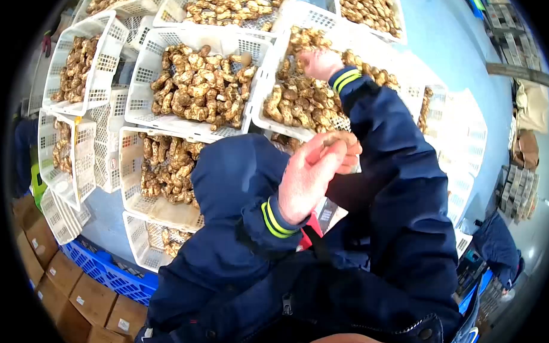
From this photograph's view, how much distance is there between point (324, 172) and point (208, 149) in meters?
0.18

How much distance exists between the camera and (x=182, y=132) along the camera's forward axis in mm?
533

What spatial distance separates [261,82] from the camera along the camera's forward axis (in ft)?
1.41

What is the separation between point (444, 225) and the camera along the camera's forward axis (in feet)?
0.50

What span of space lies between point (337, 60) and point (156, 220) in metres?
0.78

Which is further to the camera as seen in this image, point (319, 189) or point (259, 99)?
point (259, 99)

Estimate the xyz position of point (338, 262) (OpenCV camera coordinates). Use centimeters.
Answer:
(14.9, 21.7, 38.1)

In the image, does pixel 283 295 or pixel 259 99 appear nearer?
pixel 283 295

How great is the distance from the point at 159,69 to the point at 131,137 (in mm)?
290

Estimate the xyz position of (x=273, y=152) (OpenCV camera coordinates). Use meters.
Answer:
(-0.002, -0.032, 0.311)

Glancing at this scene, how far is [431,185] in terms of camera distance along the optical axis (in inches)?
7.57

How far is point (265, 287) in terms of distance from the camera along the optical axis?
185mm

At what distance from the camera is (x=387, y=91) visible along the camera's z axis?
9.34 inches

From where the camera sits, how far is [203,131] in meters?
0.56

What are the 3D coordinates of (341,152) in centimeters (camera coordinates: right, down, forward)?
(8.1, -2.2, 21.0)

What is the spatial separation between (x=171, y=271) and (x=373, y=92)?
43.0cm

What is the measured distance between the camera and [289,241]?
0.24 m

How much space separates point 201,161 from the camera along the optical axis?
28.2 cm

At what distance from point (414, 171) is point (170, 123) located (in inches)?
27.00

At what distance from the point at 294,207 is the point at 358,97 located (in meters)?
0.22
